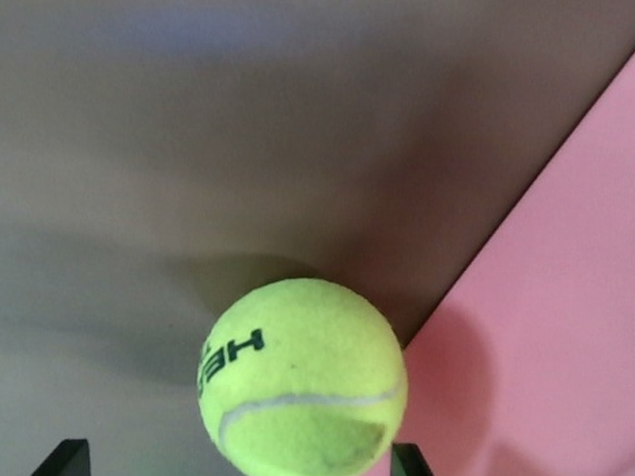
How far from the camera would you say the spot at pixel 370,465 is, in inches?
Roughly 6.1 in.
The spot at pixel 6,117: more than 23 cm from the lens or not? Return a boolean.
False
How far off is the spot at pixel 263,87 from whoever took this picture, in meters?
0.135 m from the camera.
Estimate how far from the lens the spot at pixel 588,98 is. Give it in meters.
Estimated at 0.165 m.
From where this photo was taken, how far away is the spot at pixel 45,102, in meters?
Roughly 0.122 m.
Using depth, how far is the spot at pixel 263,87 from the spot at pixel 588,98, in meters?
0.099 m or so.
